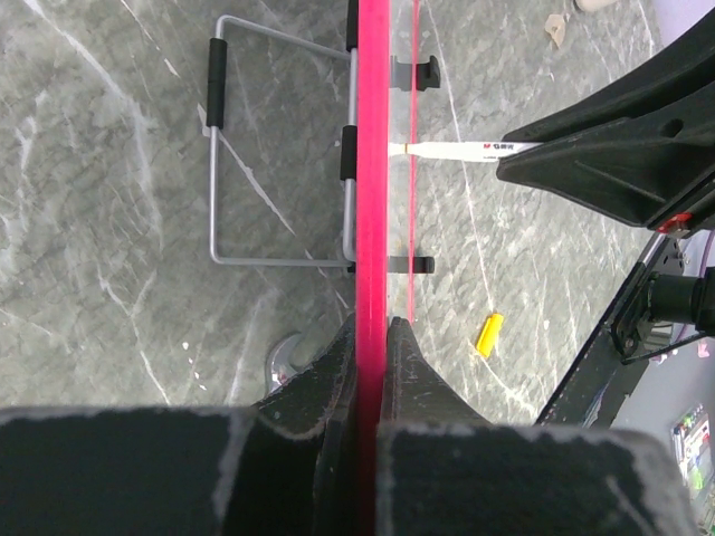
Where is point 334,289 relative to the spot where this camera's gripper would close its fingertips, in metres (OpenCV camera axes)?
(-0.023, -0.002, 0.213)

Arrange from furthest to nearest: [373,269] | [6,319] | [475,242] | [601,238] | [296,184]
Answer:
[601,238]
[475,242]
[296,184]
[6,319]
[373,269]

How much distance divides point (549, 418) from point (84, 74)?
511 mm

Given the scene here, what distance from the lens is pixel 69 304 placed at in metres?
0.274

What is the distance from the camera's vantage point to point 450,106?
41.5 centimetres

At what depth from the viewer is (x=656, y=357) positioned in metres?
0.643

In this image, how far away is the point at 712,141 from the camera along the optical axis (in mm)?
183

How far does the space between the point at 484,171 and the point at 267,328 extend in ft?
0.810

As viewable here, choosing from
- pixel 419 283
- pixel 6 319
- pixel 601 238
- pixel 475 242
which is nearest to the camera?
pixel 6 319

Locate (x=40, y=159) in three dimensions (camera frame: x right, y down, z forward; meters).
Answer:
(-0.164, -0.057, 0.264)

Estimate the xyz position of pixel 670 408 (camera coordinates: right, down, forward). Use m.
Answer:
(0.470, 0.211, 0.678)

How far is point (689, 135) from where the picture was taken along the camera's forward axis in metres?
0.178

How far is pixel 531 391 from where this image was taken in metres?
0.497

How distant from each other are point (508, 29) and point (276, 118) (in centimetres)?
26.7

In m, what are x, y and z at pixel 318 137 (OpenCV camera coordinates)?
(-0.027, -0.093, 0.349)

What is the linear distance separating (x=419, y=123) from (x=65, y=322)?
286 millimetres

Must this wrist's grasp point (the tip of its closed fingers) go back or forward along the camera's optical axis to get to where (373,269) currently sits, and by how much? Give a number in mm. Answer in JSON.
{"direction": "back", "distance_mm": 54}

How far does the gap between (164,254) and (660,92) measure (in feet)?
0.898

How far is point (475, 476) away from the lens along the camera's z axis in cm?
3.1

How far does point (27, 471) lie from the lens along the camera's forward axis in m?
0.034

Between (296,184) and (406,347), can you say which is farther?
(296,184)

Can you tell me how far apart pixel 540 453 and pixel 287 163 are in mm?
323

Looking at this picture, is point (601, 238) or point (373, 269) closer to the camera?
point (373, 269)

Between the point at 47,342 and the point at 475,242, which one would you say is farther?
the point at 475,242

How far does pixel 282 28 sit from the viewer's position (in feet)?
1.084

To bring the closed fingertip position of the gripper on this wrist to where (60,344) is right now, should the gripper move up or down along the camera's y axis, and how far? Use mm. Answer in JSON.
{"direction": "down", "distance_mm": 23}

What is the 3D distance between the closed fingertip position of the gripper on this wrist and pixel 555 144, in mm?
134
